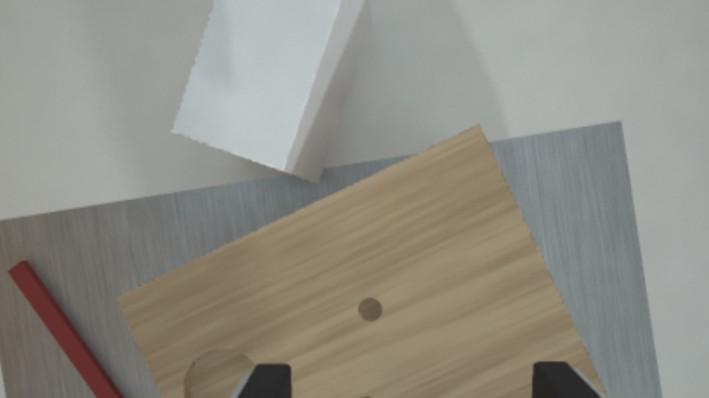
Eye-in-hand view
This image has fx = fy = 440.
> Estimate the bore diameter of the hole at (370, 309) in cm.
1.0 cm
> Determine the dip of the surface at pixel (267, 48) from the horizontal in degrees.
0°
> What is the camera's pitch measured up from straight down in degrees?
6°
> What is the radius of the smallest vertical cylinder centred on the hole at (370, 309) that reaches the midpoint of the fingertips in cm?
2.1 cm
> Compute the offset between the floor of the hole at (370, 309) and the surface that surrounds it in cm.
0.4 cm
